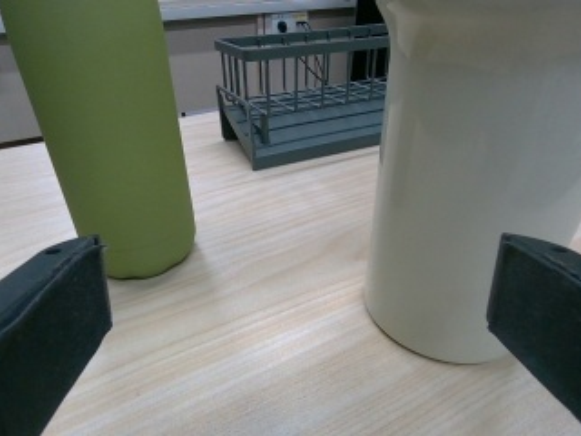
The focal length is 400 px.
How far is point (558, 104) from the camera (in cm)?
11.4
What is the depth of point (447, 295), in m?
0.158
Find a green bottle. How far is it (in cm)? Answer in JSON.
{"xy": [86, 42], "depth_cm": 16.7}
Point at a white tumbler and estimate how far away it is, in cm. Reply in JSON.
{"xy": [520, 77], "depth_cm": 11.2}
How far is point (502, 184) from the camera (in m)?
0.129
